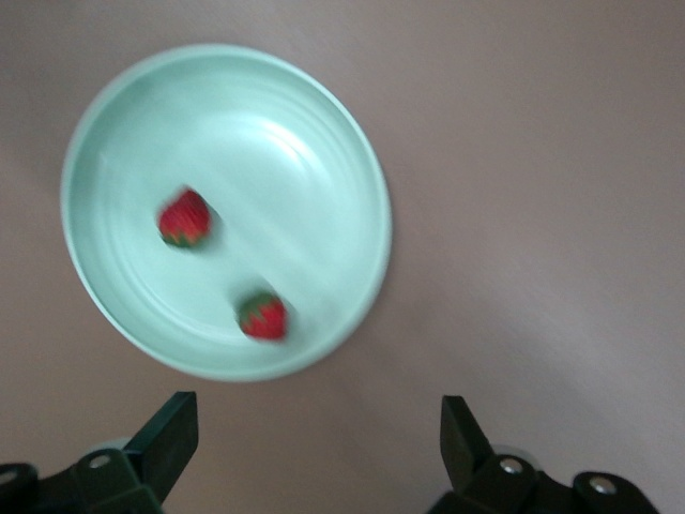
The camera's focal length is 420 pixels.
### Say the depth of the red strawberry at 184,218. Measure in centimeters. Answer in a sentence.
The range from the camera to the red strawberry at 184,218 is 25 cm.

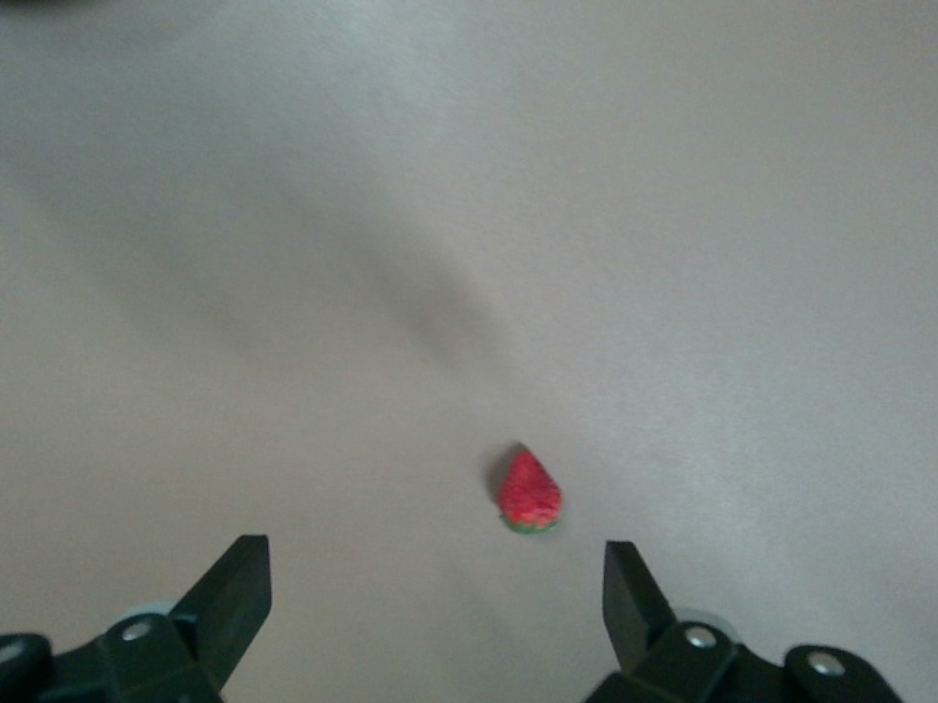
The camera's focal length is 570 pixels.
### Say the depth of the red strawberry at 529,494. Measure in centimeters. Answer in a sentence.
The range from the camera to the red strawberry at 529,494 is 27 cm.

